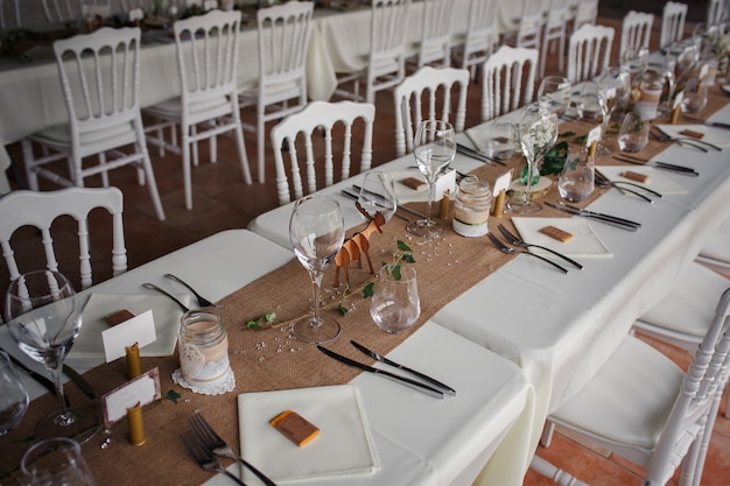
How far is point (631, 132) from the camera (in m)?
2.111
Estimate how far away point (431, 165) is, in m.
1.588
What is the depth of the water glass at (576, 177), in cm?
175.0
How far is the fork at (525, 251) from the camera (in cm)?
149.0
